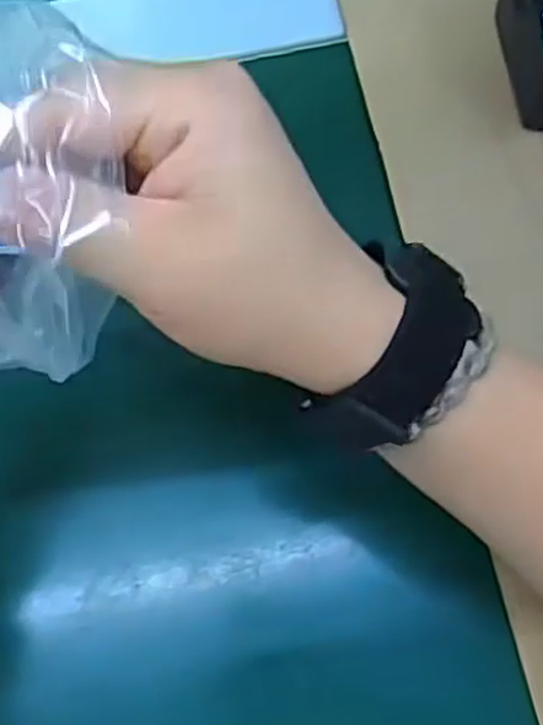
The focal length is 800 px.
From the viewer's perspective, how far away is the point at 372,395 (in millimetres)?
222

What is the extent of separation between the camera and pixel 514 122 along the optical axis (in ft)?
1.289

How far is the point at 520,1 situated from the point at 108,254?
0.266 m

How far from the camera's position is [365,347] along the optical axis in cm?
21.8

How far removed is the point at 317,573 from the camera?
0.330 meters

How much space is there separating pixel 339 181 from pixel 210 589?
0.198m

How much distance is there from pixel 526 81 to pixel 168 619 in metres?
0.281

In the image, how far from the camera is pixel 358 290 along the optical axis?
0.712ft

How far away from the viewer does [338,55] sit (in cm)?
40.4

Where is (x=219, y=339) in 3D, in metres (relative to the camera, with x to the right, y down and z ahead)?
(-0.014, -0.005, 0.210)

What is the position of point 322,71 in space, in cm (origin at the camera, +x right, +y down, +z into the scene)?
(2.3, -13.5, 40.3)

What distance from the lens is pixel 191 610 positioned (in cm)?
32.1

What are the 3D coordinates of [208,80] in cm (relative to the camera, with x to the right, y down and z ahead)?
(-1.5, -6.3, 19.2)

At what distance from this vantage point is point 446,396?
224 millimetres

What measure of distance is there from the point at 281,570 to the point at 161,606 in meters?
0.052

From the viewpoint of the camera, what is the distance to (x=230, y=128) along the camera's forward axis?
0.191 m
